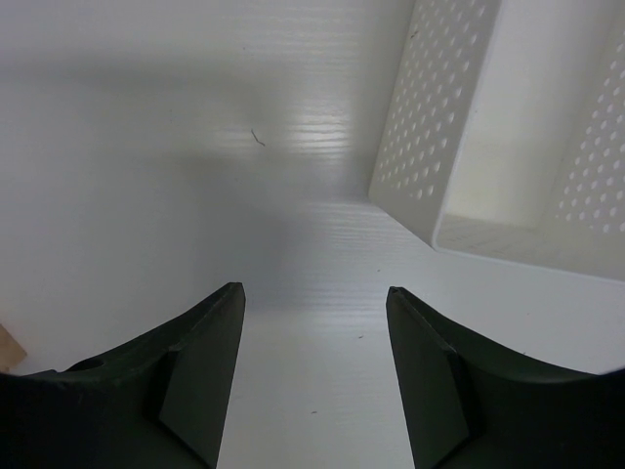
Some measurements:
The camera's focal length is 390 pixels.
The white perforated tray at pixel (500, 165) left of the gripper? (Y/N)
N
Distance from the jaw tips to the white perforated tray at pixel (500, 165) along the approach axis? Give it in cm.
10.8cm
